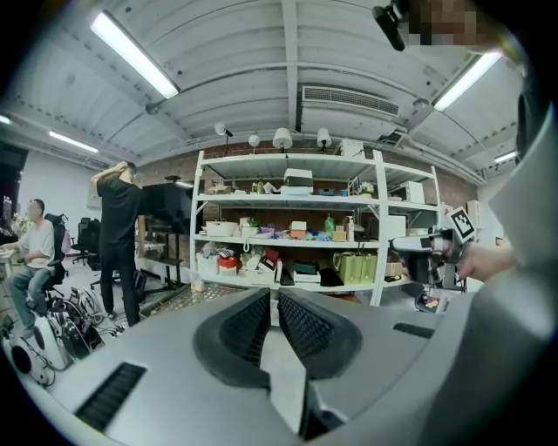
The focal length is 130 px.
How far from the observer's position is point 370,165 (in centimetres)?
116.0

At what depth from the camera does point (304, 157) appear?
120.9cm

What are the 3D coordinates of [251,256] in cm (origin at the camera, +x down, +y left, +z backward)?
(36.4, 26.7, -138.8)

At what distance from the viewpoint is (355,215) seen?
169.2cm

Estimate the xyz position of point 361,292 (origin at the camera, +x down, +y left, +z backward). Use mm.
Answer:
(1013, -1242, -1595)

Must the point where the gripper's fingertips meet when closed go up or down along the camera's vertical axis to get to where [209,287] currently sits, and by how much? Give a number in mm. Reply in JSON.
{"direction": "down", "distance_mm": 462}

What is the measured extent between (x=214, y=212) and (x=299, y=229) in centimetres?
141.5

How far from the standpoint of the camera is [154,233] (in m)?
1.951

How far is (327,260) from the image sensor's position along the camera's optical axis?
174.9cm

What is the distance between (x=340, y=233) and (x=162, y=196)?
7.598 feet

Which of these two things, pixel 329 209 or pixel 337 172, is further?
pixel 329 209

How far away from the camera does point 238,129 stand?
208.5cm

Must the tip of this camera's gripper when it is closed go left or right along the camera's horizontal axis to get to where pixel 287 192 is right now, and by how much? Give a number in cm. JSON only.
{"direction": "right", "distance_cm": 9.4}

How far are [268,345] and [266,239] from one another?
1.048 metres

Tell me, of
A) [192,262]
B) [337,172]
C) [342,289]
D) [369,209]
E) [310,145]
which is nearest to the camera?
[342,289]

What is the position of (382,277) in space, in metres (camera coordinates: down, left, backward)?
(0.556, -1.079, -1.071)

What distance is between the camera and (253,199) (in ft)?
4.057

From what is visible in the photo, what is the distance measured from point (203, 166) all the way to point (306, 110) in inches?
56.38

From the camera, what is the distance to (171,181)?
1666mm

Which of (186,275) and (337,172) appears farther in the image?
(186,275)

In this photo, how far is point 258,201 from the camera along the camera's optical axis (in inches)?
59.18

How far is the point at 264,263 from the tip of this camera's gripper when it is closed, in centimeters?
113.3

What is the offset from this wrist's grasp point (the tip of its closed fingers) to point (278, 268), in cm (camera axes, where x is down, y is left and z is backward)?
(37.2, -1.4, -107.1)

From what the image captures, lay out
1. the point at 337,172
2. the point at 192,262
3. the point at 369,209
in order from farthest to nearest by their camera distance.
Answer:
the point at 369,209 → the point at 337,172 → the point at 192,262

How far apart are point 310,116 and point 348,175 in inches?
36.62

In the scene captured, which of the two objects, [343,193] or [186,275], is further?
[186,275]

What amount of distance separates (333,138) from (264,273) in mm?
2041
